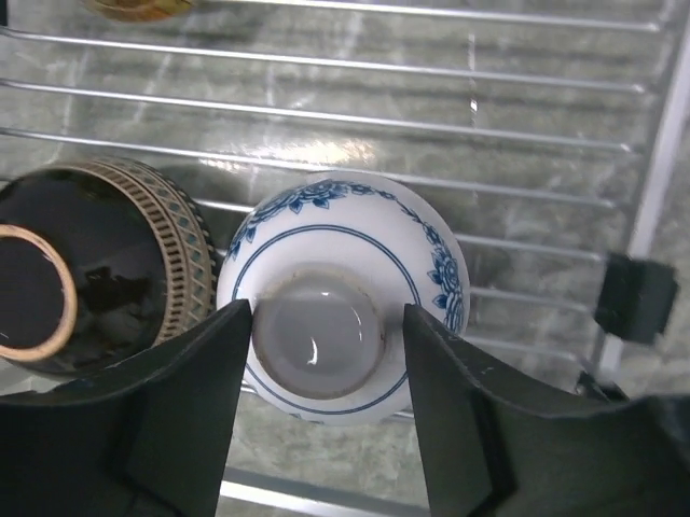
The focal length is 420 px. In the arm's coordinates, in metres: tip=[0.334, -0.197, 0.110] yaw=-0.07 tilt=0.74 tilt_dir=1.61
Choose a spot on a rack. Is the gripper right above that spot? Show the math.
Rack: at (650, 153)
Where the gripper would land: (326, 311)
Gap right in the picture ~ 0.116 m
Gap up in the picture ~ 0.057 m
Picture right, in the arm's axes = (cos(yaw), sin(yaw)) = (cos(-0.07), sin(-0.07)) = (0.998, -0.070)
Picture up, in the arm's axes = (-sin(yaw), cos(yaw)) = (0.070, 0.998)
Move = gap right * picture right + gap up * picture up = 0.116 * (0.998, -0.070) + 0.057 * (0.070, 0.998) = (0.120, 0.049) m
Target = tip + move = (0.334, -0.197) + (0.120, 0.049) = (0.454, -0.148) m
Distance to move = sqrt(0.120**2 + 0.049**2) = 0.130 m
Lined up (within 0.02 m)? 0.130 >= 0.02, so no
